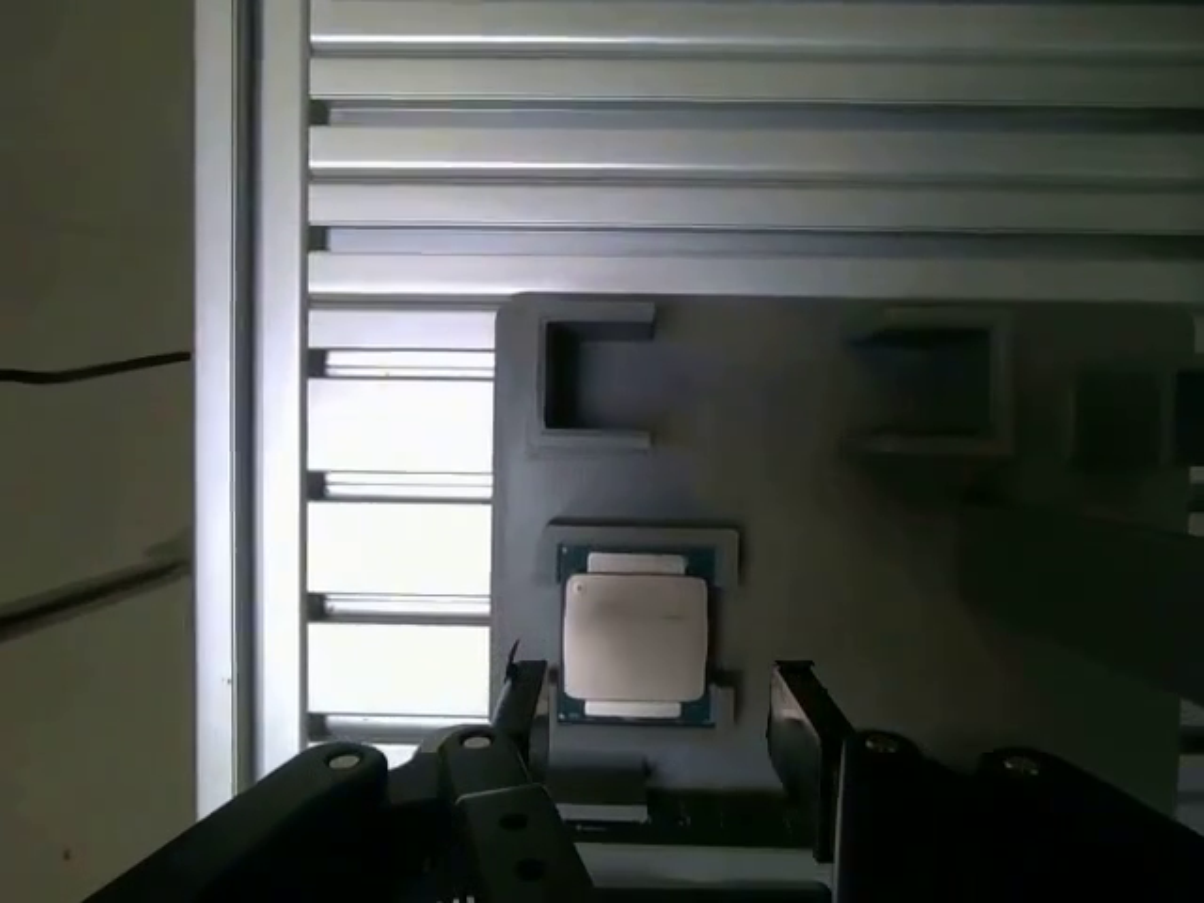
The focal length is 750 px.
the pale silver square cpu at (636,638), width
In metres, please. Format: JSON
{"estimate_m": 0.042}
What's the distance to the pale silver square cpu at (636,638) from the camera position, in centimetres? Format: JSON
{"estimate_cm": 21.8}
